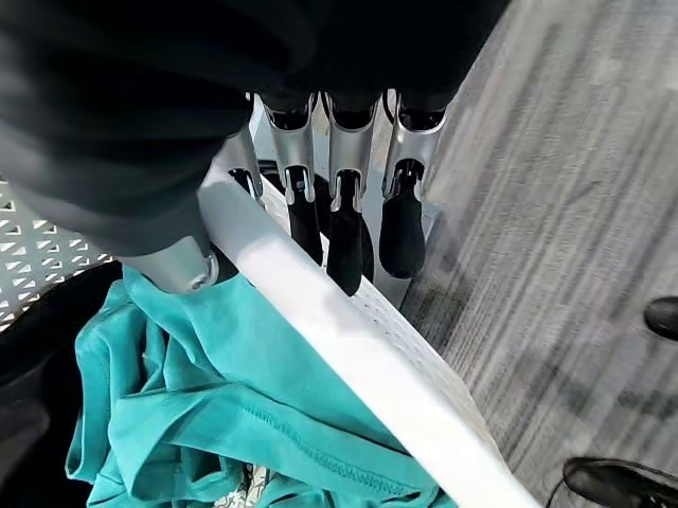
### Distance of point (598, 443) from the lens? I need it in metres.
0.552 meters

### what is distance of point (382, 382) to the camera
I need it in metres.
0.098 meters

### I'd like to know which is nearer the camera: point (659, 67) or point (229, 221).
Point (229, 221)

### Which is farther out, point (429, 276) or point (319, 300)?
Point (429, 276)

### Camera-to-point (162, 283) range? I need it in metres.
0.088 meters

